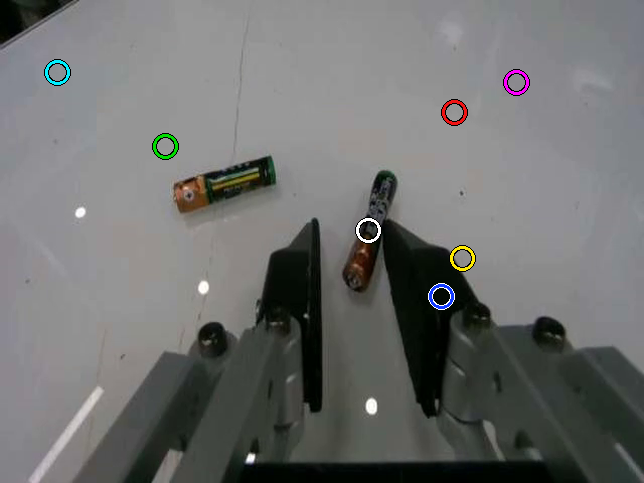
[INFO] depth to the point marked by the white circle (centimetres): 12.9
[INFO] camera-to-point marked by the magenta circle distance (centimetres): 18.4
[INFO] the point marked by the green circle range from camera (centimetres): 16.2
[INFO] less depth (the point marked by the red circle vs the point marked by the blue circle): point marked by the blue circle
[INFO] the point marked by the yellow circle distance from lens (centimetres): 13.2
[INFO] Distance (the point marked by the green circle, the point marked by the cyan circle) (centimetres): 9.0
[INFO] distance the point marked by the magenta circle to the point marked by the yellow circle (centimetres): 10.6
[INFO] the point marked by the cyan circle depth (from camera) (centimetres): 18.9
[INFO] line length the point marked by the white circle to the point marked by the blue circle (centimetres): 3.8
